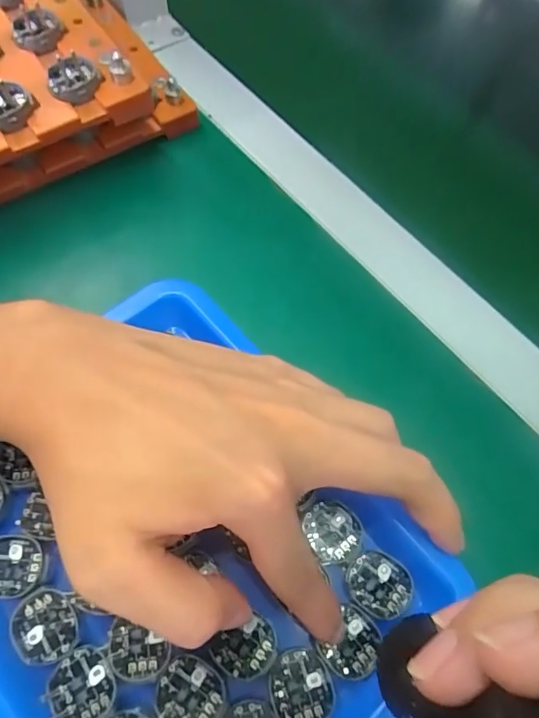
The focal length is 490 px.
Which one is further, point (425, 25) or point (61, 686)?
point (425, 25)

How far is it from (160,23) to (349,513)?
38.5 centimetres

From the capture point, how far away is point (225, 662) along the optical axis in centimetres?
19.8

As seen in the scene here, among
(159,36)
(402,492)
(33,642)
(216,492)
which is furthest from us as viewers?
(159,36)

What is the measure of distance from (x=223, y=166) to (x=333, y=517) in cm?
22.7

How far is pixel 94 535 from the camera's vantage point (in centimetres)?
14.7

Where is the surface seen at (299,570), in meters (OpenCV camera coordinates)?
(0.010, 0.071, 0.166)

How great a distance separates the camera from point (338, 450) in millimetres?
170

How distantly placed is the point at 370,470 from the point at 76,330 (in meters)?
0.12

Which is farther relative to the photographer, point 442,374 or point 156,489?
point 442,374

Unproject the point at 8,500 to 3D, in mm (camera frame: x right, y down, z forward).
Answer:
(-118, 64, 223)

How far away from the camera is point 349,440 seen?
0.570ft

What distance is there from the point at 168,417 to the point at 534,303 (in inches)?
47.31

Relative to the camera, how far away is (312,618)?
18.2cm

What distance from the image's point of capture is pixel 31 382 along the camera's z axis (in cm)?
16.6

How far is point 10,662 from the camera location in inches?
7.69

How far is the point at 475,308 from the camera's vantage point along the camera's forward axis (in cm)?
29.5

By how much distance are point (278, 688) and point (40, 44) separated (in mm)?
351

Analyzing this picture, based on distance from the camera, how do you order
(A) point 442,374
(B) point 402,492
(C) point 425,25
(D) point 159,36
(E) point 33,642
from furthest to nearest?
1. (C) point 425,25
2. (D) point 159,36
3. (A) point 442,374
4. (E) point 33,642
5. (B) point 402,492

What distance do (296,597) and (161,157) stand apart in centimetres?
27.8

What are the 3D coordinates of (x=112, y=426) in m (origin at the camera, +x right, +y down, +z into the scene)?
(-0.051, 0.022, 0.160)

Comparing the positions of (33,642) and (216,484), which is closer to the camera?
(216,484)

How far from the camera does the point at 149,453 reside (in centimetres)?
15.4
